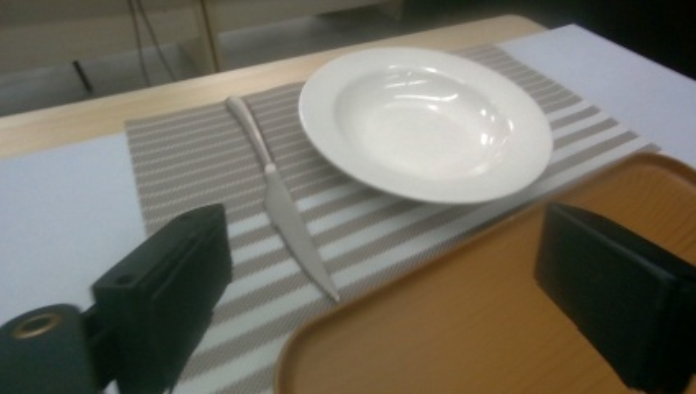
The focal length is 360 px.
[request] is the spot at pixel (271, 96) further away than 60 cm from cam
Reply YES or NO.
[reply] NO
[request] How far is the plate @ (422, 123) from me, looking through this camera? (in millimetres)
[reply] Its depth is about 332 mm.
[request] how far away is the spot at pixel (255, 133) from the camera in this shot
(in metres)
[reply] Its depth is about 0.312 m.
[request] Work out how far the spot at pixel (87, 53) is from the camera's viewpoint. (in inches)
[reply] 44.0 in or so.
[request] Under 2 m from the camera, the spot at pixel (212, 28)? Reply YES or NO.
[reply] YES
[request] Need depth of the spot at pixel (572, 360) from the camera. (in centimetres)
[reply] About 20.1 cm from the camera.
